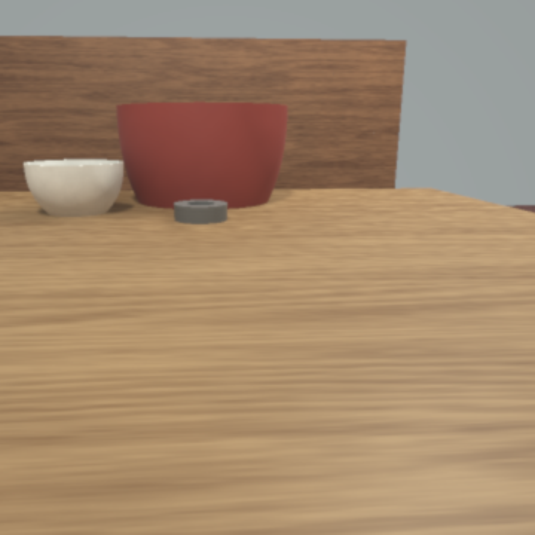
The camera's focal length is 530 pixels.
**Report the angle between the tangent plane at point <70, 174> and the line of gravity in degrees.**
4 degrees.

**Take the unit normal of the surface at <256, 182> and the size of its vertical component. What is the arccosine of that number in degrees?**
73 degrees.

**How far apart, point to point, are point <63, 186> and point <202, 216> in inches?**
6.5 in.

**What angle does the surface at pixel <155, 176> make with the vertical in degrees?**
14 degrees.

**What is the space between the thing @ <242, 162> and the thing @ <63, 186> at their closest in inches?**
0.8 in.

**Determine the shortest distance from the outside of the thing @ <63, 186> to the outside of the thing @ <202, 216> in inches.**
3.2 in.

